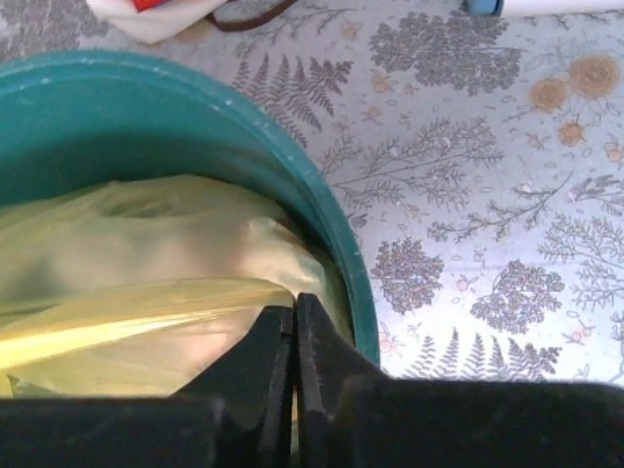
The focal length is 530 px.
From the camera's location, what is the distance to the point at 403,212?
0.45 metres

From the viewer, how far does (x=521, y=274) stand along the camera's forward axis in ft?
1.42

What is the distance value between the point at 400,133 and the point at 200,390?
0.41m

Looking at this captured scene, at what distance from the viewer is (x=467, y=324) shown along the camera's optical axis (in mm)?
434

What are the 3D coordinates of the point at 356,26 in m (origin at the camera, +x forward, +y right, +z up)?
(0.482, 0.040, 0.189)

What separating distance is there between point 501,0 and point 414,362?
1.004ft

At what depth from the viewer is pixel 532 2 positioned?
1.431 ft

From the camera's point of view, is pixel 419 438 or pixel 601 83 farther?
pixel 601 83

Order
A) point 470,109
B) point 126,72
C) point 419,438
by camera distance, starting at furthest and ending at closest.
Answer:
point 470,109 → point 126,72 → point 419,438

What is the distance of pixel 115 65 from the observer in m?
0.20

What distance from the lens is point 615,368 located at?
16.20 inches

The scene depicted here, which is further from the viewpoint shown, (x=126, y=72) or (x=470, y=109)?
(x=470, y=109)

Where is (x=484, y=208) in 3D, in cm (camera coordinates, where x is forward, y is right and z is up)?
(44.3, 14.3, 2.1)

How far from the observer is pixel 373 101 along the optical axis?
1.541ft

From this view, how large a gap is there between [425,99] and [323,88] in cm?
9.1

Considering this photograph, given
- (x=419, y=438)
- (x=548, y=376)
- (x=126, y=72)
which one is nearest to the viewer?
(x=419, y=438)

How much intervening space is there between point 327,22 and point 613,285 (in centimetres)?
33.2

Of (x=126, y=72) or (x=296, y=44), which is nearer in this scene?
(x=126, y=72)

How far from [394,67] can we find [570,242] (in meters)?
0.21

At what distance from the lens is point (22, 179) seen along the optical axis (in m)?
0.27

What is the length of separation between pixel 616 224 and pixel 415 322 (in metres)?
0.18

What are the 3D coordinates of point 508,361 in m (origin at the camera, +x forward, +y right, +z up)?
(0.424, 0.156, -0.102)

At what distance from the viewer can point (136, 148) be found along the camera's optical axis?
268mm
